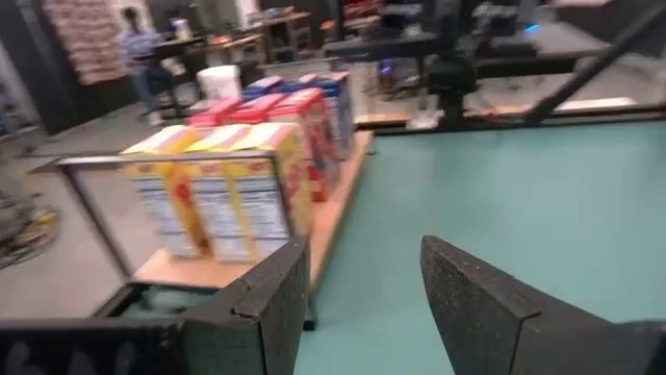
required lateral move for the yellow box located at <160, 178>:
Left.
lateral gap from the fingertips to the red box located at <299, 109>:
5cm to the left.
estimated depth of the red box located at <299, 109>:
37cm.
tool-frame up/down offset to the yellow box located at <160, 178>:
4cm down.
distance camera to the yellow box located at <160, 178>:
31cm.
